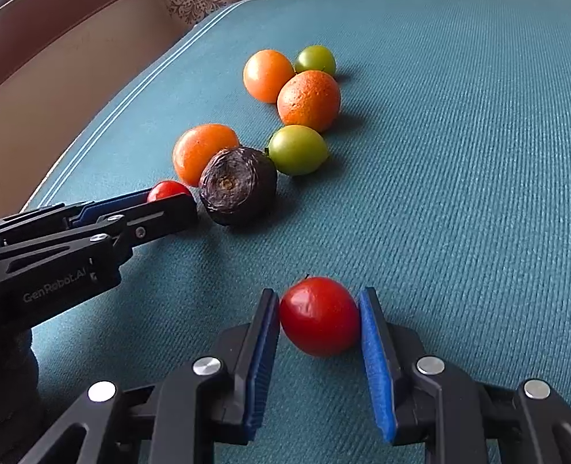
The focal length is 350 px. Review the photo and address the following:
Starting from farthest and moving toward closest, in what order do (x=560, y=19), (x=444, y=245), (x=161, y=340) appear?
(x=560, y=19)
(x=161, y=340)
(x=444, y=245)

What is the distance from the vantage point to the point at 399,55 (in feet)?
0.77

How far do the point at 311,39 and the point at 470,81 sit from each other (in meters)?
0.17

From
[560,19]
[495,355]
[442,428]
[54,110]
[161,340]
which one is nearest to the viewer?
[442,428]

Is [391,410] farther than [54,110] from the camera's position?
No

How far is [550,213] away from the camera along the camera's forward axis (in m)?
0.12

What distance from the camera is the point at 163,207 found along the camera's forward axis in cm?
16.9

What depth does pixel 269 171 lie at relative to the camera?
0.18 m

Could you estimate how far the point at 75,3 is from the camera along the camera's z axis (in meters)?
0.46

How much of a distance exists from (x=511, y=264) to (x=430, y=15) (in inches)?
10.39

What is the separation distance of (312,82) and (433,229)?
10.7 cm

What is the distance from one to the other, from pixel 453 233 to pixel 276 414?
0.10 m

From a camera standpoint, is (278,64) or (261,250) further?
(278,64)

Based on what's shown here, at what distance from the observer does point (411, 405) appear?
7.0cm

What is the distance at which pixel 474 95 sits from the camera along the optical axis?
0.18 m

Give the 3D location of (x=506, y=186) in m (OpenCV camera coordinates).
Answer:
(0.102, -0.020, 0.140)

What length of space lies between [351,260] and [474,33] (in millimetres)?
225

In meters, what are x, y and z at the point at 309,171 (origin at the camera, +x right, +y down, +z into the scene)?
(0.013, -0.032, 0.185)

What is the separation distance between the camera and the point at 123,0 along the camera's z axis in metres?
0.54

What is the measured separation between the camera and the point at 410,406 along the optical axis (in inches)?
2.76

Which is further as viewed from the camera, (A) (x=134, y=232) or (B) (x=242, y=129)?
(B) (x=242, y=129)

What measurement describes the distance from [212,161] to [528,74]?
21.0 cm

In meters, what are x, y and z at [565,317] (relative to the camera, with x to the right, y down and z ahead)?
(0.102, 0.034, 0.097)
